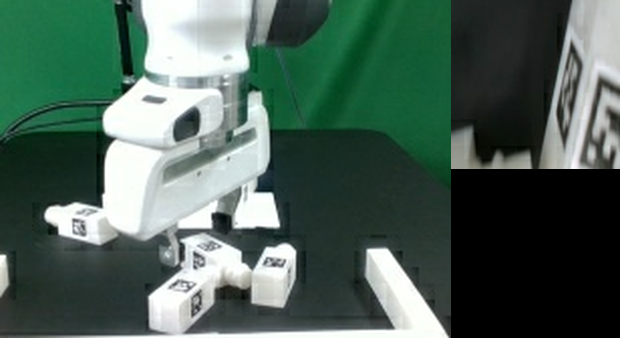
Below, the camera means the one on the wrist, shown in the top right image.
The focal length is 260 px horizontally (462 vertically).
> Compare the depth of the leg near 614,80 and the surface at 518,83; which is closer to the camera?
the leg near 614,80
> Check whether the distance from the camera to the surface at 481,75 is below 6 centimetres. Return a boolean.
false
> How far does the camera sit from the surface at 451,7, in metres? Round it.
0.11 metres
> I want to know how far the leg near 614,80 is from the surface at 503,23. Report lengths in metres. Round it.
0.05 metres
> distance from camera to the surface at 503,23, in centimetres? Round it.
11 centimetres
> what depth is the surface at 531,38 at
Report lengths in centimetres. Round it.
12 centimetres
